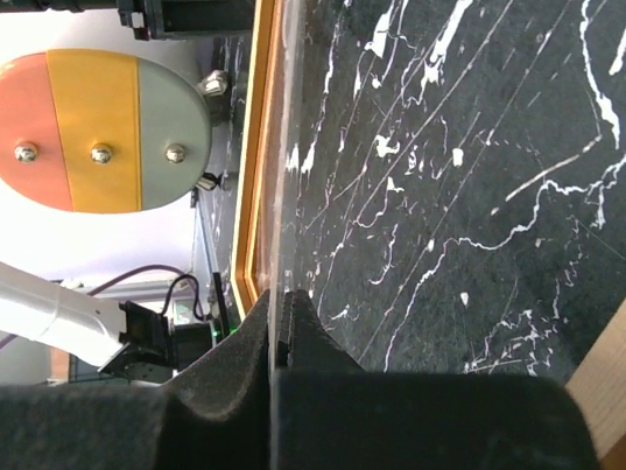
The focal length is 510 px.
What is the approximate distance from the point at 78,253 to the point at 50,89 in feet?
1.59

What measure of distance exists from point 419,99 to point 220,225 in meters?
0.48

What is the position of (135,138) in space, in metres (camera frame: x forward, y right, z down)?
(0.545, -0.192, -0.105)

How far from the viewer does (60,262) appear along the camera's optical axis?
90.2 centimetres

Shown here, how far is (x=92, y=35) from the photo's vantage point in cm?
47.9

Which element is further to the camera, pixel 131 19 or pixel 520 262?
pixel 131 19

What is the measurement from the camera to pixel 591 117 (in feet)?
0.40

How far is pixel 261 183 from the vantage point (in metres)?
0.42

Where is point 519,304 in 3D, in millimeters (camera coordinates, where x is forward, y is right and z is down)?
(150, 61, 21)

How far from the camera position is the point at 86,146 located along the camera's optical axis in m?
0.54

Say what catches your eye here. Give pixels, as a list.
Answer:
- glass pane (283, 188)

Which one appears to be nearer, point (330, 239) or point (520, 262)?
point (520, 262)

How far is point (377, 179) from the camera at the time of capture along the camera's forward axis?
233mm

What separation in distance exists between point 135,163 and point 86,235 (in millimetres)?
370

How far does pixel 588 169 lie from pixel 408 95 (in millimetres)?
92

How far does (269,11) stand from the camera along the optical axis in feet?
1.12

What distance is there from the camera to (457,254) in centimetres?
17.7

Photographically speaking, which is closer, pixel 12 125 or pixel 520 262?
pixel 520 262
